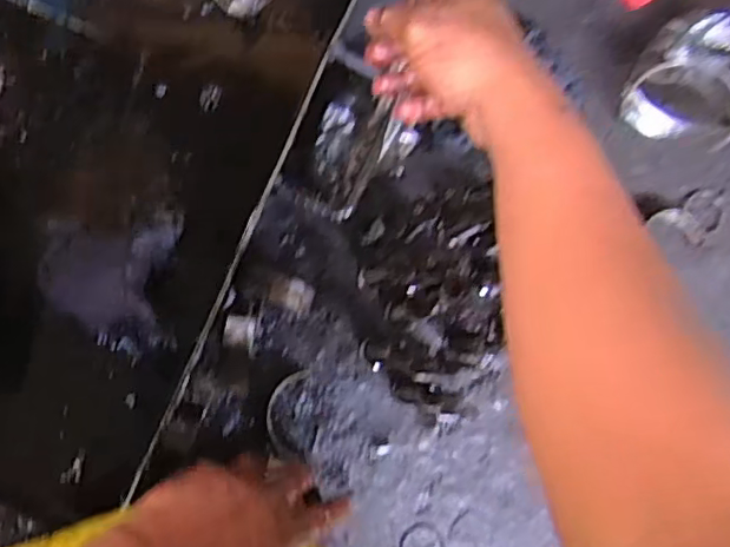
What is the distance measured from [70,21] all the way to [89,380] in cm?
29.0

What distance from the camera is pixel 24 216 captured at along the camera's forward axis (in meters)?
0.51

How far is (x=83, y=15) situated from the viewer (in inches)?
21.69

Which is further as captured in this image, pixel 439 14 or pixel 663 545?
pixel 439 14

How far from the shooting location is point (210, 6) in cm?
58.0

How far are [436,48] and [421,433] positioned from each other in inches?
13.46

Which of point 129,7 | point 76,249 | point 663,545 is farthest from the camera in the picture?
point 129,7

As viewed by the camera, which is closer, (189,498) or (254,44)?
(189,498)

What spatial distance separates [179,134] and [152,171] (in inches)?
1.50

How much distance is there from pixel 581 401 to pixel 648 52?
492 millimetres

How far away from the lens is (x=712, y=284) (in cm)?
68.5

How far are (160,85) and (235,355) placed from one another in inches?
9.06

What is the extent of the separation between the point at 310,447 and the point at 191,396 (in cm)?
11.0

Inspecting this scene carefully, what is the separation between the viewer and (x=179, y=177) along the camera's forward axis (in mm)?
556

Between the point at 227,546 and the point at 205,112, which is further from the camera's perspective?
the point at 205,112

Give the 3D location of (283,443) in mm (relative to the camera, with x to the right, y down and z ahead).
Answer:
(-71, 142, 568)

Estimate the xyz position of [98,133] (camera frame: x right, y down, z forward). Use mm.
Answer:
(-218, -112, 544)

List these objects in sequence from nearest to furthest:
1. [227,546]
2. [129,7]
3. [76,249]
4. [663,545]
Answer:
[663,545]
[227,546]
[76,249]
[129,7]

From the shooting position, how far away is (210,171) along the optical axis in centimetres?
56.1

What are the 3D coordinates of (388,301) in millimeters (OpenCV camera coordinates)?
(16, 25, 609)

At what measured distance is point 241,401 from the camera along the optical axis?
55.5cm

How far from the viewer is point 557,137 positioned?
13.27 inches

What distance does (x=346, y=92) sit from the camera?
584 mm
